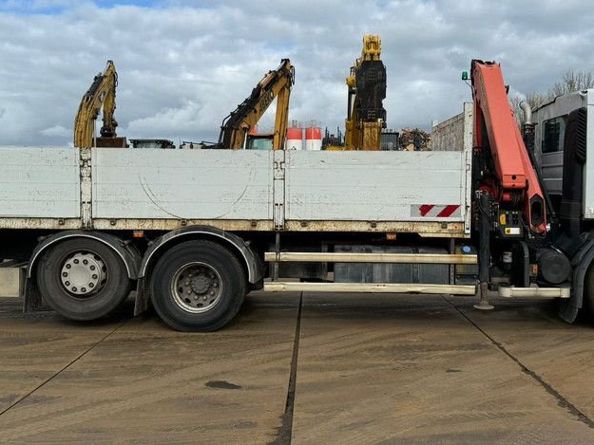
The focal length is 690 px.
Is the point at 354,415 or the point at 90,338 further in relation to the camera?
the point at 90,338

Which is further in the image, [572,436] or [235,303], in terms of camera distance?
[235,303]

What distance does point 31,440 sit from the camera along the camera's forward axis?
459 centimetres

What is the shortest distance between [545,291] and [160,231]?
14.5 ft

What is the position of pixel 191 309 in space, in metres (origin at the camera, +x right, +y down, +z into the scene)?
(-1.19, 0.98, 7.84)

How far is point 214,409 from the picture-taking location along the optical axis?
5188mm

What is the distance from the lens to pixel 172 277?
25.5 ft

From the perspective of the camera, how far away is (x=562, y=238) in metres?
8.10

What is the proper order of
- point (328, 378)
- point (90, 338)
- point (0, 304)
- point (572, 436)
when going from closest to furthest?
point (572, 436), point (328, 378), point (90, 338), point (0, 304)

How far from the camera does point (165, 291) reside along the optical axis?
7780mm

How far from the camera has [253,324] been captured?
27.3 feet

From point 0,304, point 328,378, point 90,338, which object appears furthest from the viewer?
point 0,304

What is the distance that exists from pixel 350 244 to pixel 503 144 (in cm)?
209

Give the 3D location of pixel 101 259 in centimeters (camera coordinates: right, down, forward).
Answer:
(-222, 42, 789)

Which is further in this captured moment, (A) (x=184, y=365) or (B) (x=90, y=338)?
(B) (x=90, y=338)

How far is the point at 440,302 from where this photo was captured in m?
9.75

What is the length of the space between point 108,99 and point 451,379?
7600mm

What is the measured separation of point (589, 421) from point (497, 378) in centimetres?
117

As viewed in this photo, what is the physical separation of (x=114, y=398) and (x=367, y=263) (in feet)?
11.3

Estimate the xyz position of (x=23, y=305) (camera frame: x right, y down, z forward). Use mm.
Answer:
(-3563, 1085, 9119)

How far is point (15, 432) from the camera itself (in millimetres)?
4756

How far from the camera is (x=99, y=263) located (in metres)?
7.90

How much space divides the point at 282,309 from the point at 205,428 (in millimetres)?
4506
